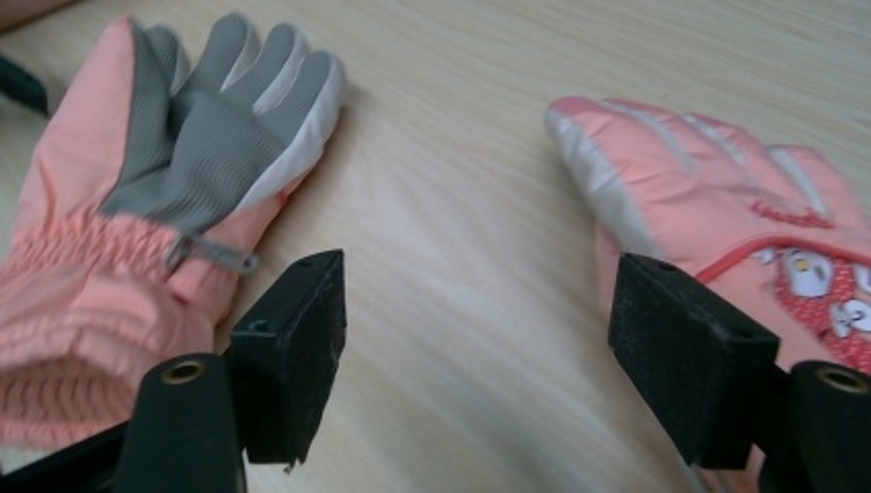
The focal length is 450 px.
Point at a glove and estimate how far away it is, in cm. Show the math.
Location: (177, 153)
Opposite edges: (30, 170), (235, 283)
Size in the image = sqrt((235 - 30)^2 + (283 - 170)^2) = 234 px
Physical size ≈ 9.0 cm
Distance = focal length * physical size / size in the image = 450 * 9.0 / 234 = 17.3 cm
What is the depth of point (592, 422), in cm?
15.1
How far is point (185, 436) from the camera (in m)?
0.05
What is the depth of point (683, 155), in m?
0.16
